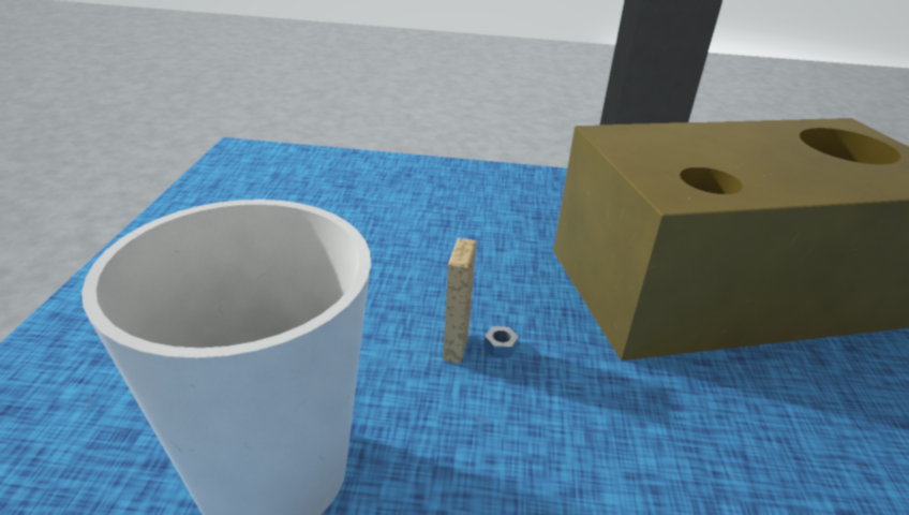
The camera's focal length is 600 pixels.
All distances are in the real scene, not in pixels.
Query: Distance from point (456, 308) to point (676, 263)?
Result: approx. 9.0 cm
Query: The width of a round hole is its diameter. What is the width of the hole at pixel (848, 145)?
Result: approx. 4.4 cm
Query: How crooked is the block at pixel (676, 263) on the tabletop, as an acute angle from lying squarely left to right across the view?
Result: approx. 12 deg
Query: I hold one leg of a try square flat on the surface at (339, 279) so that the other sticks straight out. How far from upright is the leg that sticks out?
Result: approx. 83 deg
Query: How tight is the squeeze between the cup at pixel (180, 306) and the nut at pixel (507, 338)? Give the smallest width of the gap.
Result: approx. 7.5 cm
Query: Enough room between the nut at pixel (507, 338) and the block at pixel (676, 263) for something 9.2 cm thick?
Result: no
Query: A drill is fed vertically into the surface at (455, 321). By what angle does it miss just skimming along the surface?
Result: approx. 0 deg
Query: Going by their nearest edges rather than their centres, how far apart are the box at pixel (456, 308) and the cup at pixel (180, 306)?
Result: approx. 5.0 cm
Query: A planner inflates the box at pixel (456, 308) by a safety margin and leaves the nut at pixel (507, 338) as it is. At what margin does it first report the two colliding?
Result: approx. 0.8 cm
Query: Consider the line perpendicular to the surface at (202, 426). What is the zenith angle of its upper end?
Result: approx. 83 deg
